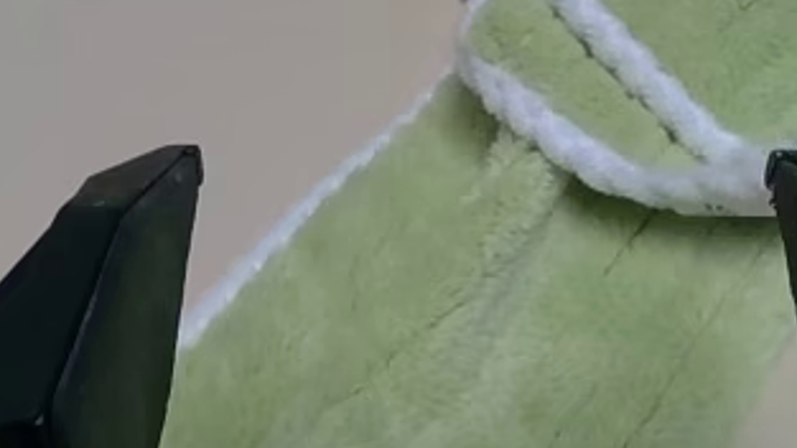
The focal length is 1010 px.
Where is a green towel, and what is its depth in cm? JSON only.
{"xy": [487, 360], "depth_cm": 21.2}
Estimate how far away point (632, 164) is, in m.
0.23
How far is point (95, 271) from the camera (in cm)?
8.7
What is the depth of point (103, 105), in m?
0.31
